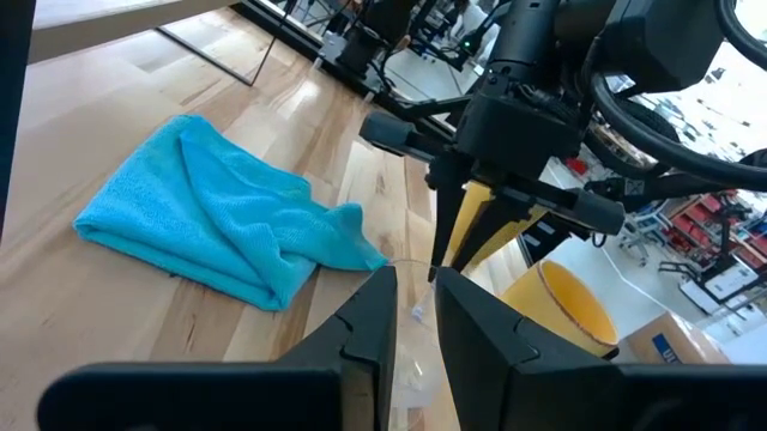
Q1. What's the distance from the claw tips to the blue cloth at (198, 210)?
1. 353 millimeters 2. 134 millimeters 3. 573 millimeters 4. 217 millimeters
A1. 4

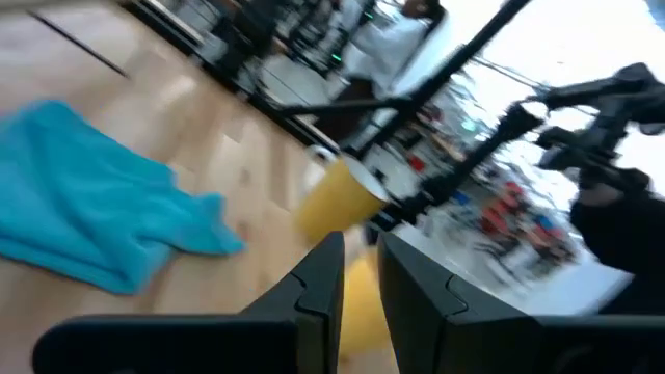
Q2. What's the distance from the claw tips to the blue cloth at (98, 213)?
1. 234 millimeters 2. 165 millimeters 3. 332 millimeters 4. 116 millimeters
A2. 1

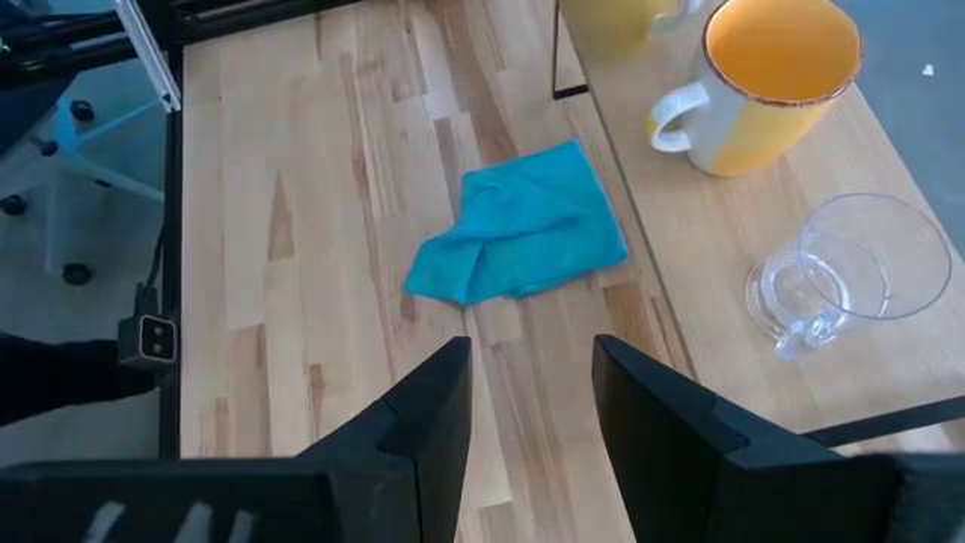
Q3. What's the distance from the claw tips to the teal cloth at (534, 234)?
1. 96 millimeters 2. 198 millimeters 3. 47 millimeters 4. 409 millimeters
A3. 4

